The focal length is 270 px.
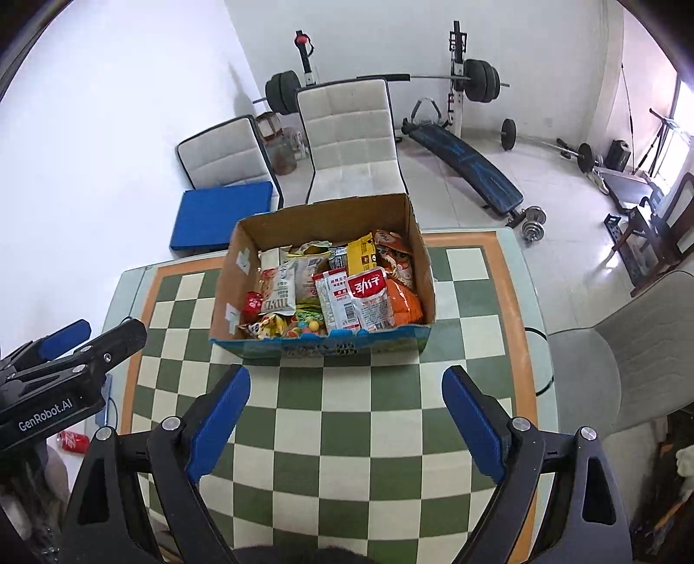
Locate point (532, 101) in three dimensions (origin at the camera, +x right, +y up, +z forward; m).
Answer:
(1.546, 1.601, 1.380)

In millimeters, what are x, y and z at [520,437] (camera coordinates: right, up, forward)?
(54, -45, 61)

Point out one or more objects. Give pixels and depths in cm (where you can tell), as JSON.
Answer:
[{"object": "grey chair", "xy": [625, 347]}, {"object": "red-and-white packet", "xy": [369, 300], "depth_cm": 42.6}, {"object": "orange bag", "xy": [406, 306], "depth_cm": 37.9}]

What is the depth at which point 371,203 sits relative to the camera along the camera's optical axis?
463mm

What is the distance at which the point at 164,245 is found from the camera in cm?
90.1

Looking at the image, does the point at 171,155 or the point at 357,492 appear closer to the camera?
the point at 357,492

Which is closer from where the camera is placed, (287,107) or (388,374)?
(388,374)

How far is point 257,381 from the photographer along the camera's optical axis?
0.44 m

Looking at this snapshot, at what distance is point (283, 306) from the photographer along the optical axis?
443 millimetres

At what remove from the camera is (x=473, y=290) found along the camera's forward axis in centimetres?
45.7

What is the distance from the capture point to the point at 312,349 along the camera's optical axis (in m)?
0.40

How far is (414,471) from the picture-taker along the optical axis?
33.0 centimetres

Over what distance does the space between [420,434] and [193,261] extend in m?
0.65

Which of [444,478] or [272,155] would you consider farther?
[272,155]

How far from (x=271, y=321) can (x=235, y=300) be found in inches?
3.34

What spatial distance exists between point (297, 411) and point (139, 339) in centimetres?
33.2

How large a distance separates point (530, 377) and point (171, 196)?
133.5 centimetres

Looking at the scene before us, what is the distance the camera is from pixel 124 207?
667 mm
